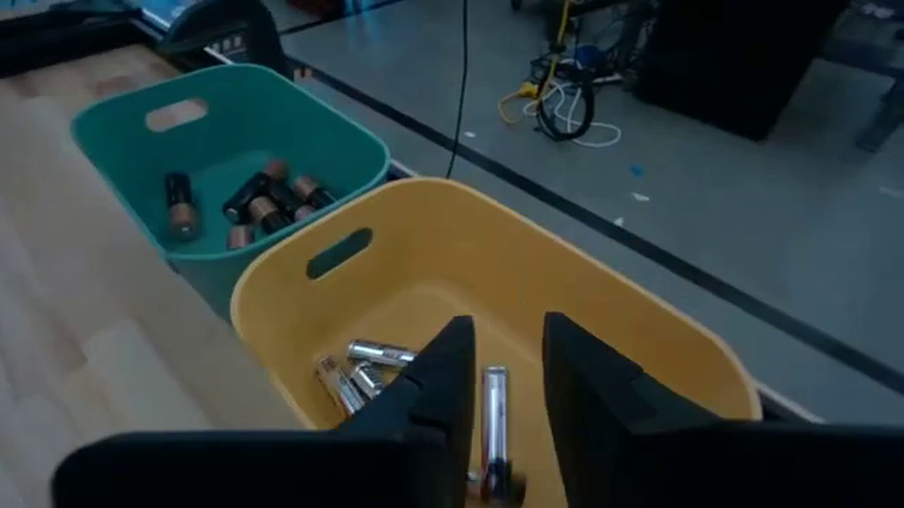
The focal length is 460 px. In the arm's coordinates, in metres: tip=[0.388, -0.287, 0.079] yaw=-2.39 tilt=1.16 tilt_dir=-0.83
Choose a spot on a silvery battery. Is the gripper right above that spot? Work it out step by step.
Silvery battery: pixel (495, 416)
Where the gripper would land: (485, 452)
Error right in the image ≈ 0.004 m
Error up in the image ≈ 0.013 m
Image right, in the arm's axes = (cos(yaw), sin(yaw)) = (cos(-2.39), sin(-2.39)) = (-0.731, -0.683)
Image up, in the arm's axes = (-sin(yaw), cos(yaw)) = (0.683, -0.731)
Move = error right · image right + error up · image up = 0.004 · (-0.731, -0.683) + 0.013 · (0.683, -0.731) = (0.006, -0.012) m
New position = tip + move = (0.388, -0.287) + (0.006, -0.012) = (0.394, -0.299) m
Distance to move = √(0.006² + (-0.012)²) = 0.013 m
Lined up (within 0.02 m)? 0.013 < 0.02, so yes
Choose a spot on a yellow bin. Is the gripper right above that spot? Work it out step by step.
Yellow bin: pixel (565, 295)
Where the gripper would land: (485, 452)
Error right in the image ≈ 0.030 m
Error up in the image ≈ 0.048 m
Image right, in the arm's axes = (cos(yaw), sin(yaw)) = (cos(-2.39), sin(-2.39)) = (-0.731, -0.683)
Image up, in the arm's axes = (-sin(yaw), cos(yaw)) = (0.683, -0.731)
Move = error right · image right + error up · image up = 0.030 · (-0.731, -0.683) + 0.048 · (0.683, -0.731) = (0.011, -0.056) m
New position = tip + move = (0.388, -0.287) + (0.011, -0.056) = (0.399, -0.343) m
Distance to move = √(0.011² + (-0.056)²) = 0.057 m
Lined up (within 0.02 m)? 0.057 ≥ 0.02, so no
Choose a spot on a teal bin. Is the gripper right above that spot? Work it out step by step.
Teal bin: pixel (212, 153)
Where the gripper would land: (485, 452)
Error right in the image ≈ -0.159 m
Error up in the image ≈ 0.180 m
Image right, in the arm's axes = (cos(yaw), sin(yaw)) = (cos(-2.39), sin(-2.39)) = (-0.731, -0.683)
Image up, in the arm's axes = (-sin(yaw), cos(yaw)) = (0.683, -0.731)
Move = error right · image right + error up · image up = -0.159 · (-0.731, -0.683) + 0.180 · (0.683, -0.731) = (0.239, -0.023) m
New position = tip + move = (0.388, -0.287) + (0.239, -0.023) = (0.627, -0.310) m
Distance to move = √(0.239² + (-0.023)²) = 0.240 m
Lined up (within 0.02 m)? 0.240 ≥ 0.02, so no
